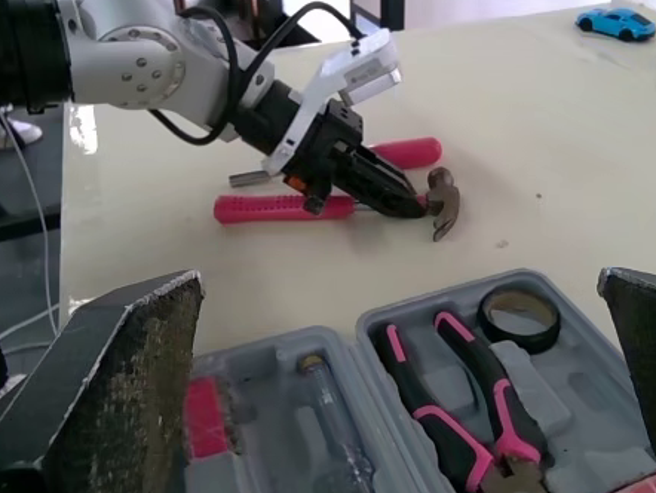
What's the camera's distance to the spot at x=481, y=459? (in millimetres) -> 245
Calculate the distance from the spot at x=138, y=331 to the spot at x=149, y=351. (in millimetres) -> 4
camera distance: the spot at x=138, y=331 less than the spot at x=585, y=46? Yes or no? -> yes
